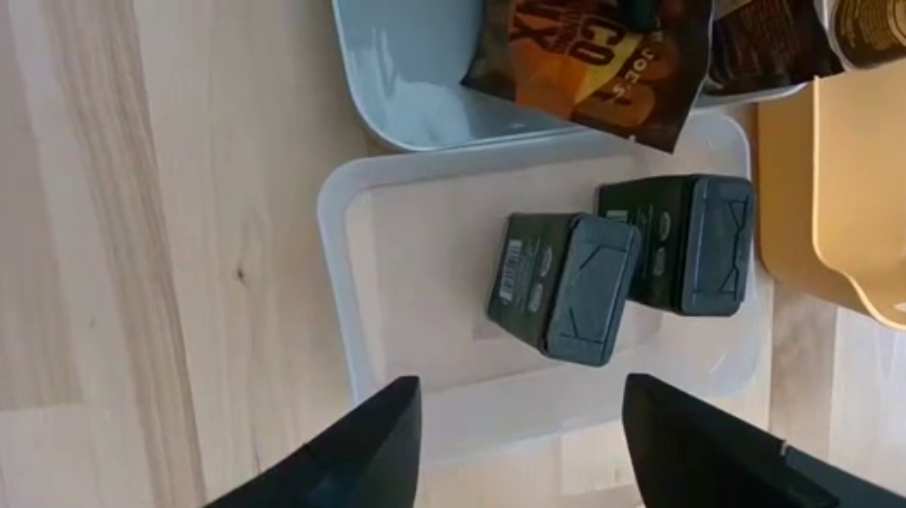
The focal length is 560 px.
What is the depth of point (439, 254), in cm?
28.5
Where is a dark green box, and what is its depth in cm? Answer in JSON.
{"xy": [569, 250], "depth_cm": 21.3}
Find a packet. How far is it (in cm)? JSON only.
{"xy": [608, 76], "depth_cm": 21.3}
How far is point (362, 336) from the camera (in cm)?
28.3
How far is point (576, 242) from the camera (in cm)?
21.3
